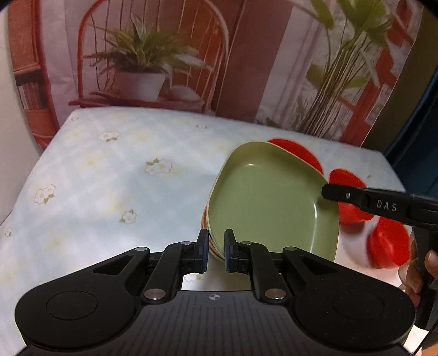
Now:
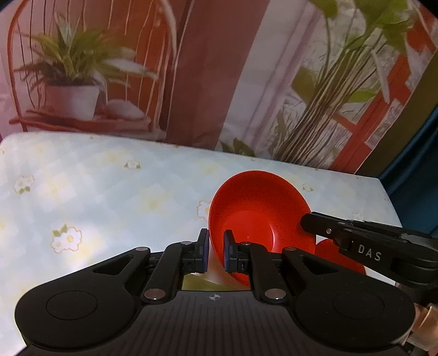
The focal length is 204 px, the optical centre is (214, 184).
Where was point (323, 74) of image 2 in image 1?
[327, 68]
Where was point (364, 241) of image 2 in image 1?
moved
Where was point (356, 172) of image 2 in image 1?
[361, 145]
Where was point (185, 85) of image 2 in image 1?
[232, 76]
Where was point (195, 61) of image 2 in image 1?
[240, 60]
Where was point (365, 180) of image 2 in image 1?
[369, 151]
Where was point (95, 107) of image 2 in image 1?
[160, 91]
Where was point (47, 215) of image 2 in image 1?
[138, 153]
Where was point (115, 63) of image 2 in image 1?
[181, 57]
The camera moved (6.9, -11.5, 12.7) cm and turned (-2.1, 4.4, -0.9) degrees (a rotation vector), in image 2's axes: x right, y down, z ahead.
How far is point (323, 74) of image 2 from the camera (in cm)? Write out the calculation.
In image 1: (327, 68)
Lens distortion: too large to triangulate
Depth ≈ 29.8 cm
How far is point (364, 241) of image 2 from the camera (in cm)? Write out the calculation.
In image 1: it moved, so can't triangulate
Depth ≈ 11.7 cm
